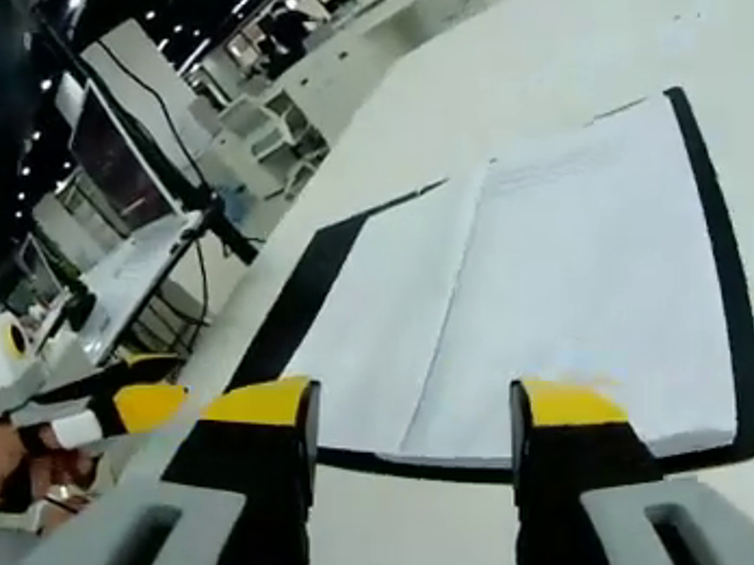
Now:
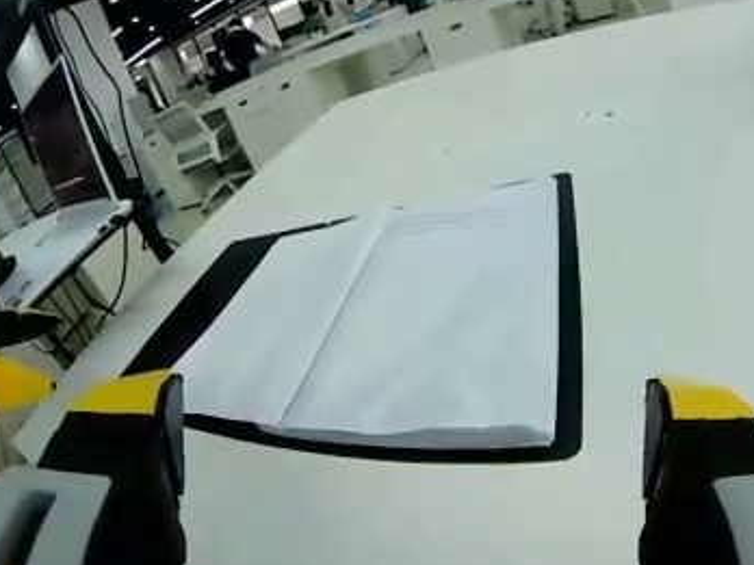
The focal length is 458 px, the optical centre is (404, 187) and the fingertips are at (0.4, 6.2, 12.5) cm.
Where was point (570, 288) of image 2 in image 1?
[718, 226]
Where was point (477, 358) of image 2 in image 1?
[630, 334]
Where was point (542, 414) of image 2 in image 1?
[722, 401]
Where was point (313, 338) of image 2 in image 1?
[428, 331]
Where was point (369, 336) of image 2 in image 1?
[494, 322]
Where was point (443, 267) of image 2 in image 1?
[564, 221]
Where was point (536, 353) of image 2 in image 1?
[700, 319]
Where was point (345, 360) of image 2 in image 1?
[470, 355]
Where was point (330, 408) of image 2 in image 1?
[459, 421]
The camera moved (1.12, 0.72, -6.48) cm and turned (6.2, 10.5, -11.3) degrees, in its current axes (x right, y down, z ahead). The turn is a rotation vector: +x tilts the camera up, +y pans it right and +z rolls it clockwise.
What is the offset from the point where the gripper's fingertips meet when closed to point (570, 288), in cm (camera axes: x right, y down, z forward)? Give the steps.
Match in image 1: (718, 226)
Lens distortion: too large to triangulate
Depth by eye: about 31.8 cm
Right of the camera: about 12.4 cm
Down from the camera: about 7.6 cm
From the fingertips = (right, down, depth) - fingertips = (12.4, 7.6, 31.8) - (0.4, 6.2, 12.5) = (12.0, 1.4, 19.3) cm
Between the fingers? no
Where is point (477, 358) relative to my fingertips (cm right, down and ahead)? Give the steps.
Match in image 1: (630, 334)
Lens distortion: too large to triangulate
Depth by eye: about 28.2 cm
Right of the camera: about 4.8 cm
Down from the camera: about 11.2 cm
From the fingertips = (right, down, depth) - fingertips = (4.8, 11.2, 28.2) - (0.4, 6.2, 12.5) = (4.4, 5.0, 15.7) cm
Between the fingers? no
